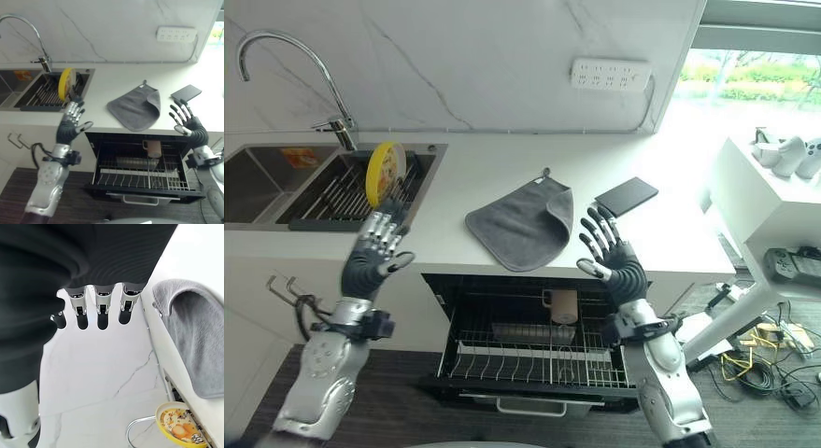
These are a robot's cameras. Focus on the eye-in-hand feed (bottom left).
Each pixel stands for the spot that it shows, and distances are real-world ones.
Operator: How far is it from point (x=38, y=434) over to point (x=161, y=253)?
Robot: 4.6 in
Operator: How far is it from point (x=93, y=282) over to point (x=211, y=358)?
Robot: 12.0 in
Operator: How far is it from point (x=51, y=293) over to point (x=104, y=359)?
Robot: 30.6 in
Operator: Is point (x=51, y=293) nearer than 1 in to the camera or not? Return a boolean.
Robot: false
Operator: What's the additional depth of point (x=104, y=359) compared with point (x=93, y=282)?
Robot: 28.8 in
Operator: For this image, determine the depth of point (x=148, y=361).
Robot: 32.5 in
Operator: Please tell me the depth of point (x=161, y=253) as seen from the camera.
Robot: 3.2 in
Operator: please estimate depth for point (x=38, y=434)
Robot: 3.0 in
